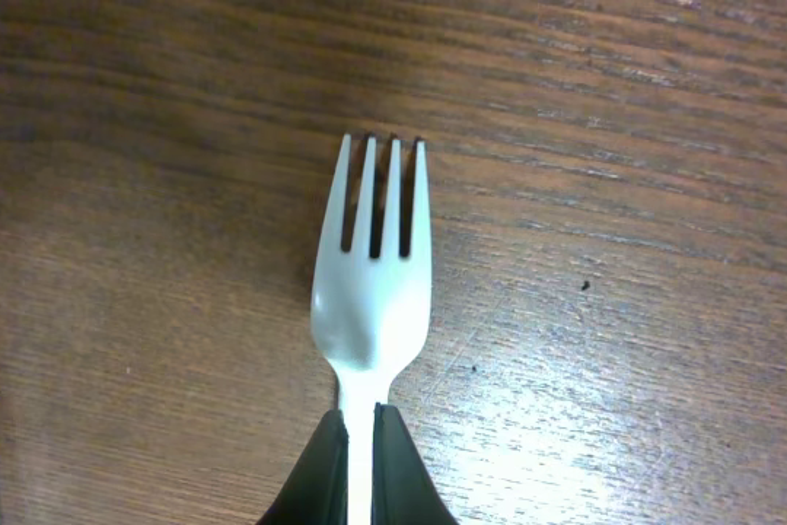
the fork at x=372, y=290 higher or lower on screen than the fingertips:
Higher.
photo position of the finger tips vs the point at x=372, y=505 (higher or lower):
Higher.
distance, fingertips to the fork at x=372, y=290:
3.0 cm.
